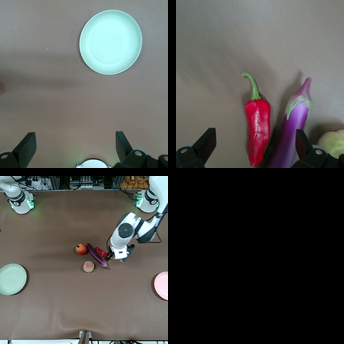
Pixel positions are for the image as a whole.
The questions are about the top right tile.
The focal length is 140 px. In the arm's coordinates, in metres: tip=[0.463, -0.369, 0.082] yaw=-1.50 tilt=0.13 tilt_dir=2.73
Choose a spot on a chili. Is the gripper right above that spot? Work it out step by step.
Chili: pixel (257, 126)
Where the gripper would land: (259, 118)
Gap right in the picture ≈ -0.004 m
Gap up in the picture ≈ -0.013 m
Picture right, in the arm's axes = (cos(yaw), sin(yaw)) = (cos(-1.50), sin(-1.50)) = (0.071, -0.997)
Picture up, in the arm's axes = (-sin(yaw), cos(yaw)) = (0.997, 0.071)
Move = gap right × picture right + gap up × picture up = -0.004 × (0.071, -0.997) + (-0.013) × (0.997, 0.071) = (-0.013, 0.003) m
Goal = tip + move = (0.463, -0.369) + (-0.013, 0.003) = (0.450, -0.366) m
Length of the move = √((-0.013)² + 0.003²) = 0.013 m
Lined up (within 0.02 m)? 0.013 < 0.02, so yes
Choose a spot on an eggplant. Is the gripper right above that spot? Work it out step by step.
Eggplant: pixel (295, 122)
Where the gripper would land: (259, 118)
Gap right in the picture ≈ 0.055 m
Gap up in the picture ≈ -0.005 m
Picture right, in the arm's axes = (cos(yaw), sin(yaw)) = (cos(-1.50), sin(-1.50)) = (0.071, -0.997)
Picture up, in the arm's axes = (-sin(yaw), cos(yaw)) = (0.997, 0.071)
Move = gap right × picture right + gap up × picture up = 0.055 × (0.071, -0.997) + (-0.005) × (0.997, 0.071) = (-0.001, -0.055) m
Goal = tip + move = (0.463, -0.369) + (-0.001, -0.055) = (0.462, -0.424) m
Length of the move = √((-0.001)² + (-0.055)²) = 0.055 m
Lined up (within 0.02 m)? 0.055 ≥ 0.02, so no
